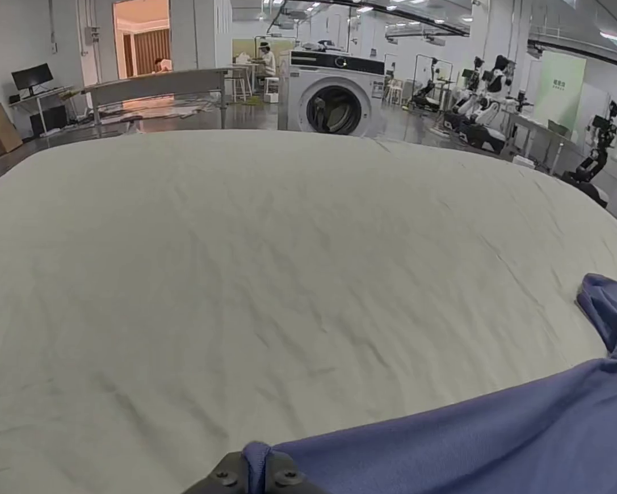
How far off is the point at (82, 235) from the point at (148, 262)?
[1] 11.5 in
[2] 7.6 in
[3] 5.0 in
3
How far off is the point at (376, 90) from the point at (303, 322)?
[1] 133.1 in
[2] 386.5 in
[3] 78.1 in
[4] 226.8 in
3
How far off is the point at (389, 142) from the point at (28, 421)?
[1] 20.7 in
[2] 36.6 in
2
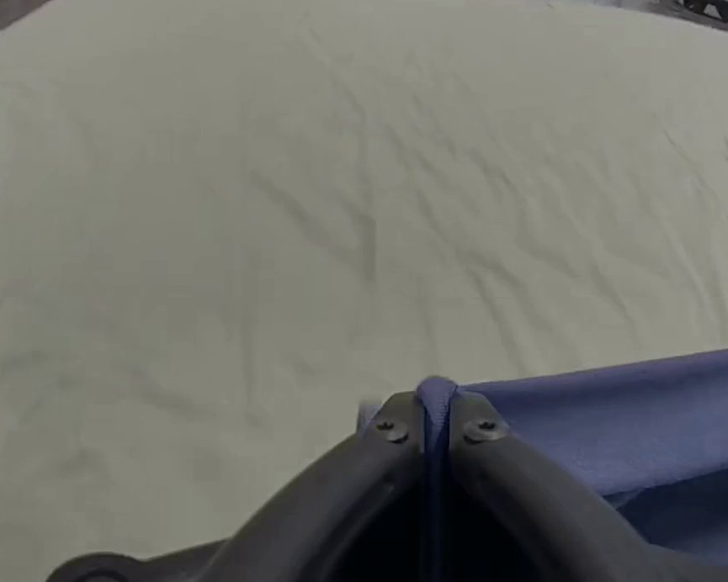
How far off is the point at (473, 318) from the point at (708, 182)?
[1] 13.0 in
[2] 8.6 in
1
How far off is the point at (623, 361) from the point at (321, 228)?
[1] 8.4 in
[2] 17.7 in
1
How far off is the point at (504, 266) from the point at (393, 187)?
[1] 4.2 in
[2] 8.1 in
[3] 15.5 in
1
